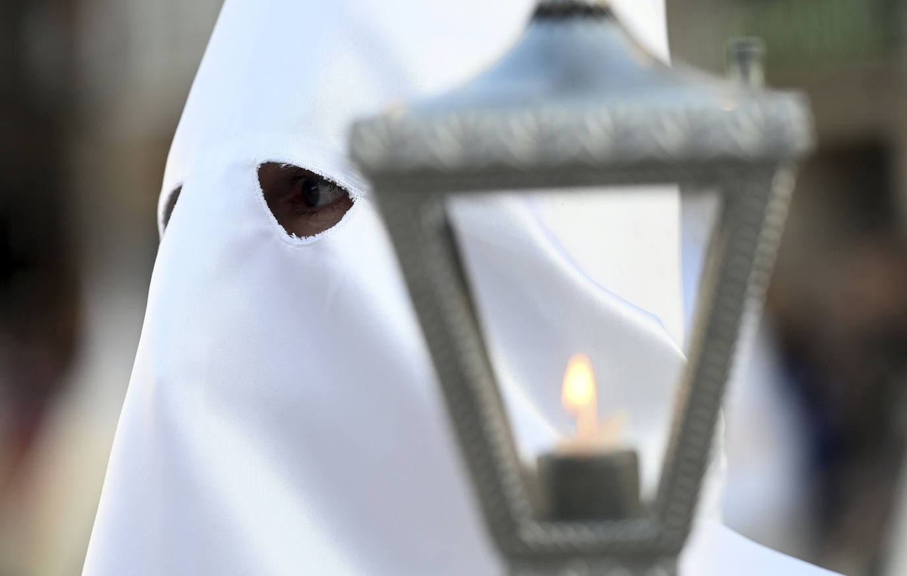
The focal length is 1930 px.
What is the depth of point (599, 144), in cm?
76.4
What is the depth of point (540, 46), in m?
0.817
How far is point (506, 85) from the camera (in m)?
0.793
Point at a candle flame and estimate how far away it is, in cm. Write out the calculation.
Pixel: (581, 395)
Edges: (575, 354), (587, 437)
Size in the image = sqrt((587 - 575)**2 + (437 - 354)**2) = 84 px
Real size ~ 3.6 cm
Depth = focal length * real size / size in the image = 1930 * 3.6 / 84 = 82.7 cm
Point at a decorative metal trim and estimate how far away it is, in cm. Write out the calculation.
Pixel: (582, 137)
Edges: (350, 152), (811, 130)
Size in the image = sqrt((811 - 350)**2 + (152 - 130)**2) = 462 px
Real size ~ 18.4 cm
Depth = focal length * real size / size in the image = 1930 * 18.4 / 462 = 76.9 cm
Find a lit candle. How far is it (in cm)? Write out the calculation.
Pixel: (589, 457)
Edges: (579, 354), (595, 519)
Size in the image = sqrt((595 - 579)**2 + (519 - 354)**2) = 166 px
Real size ~ 7.0 cm
Depth = focal length * real size / size in the image = 1930 * 7.0 / 166 = 81.4 cm
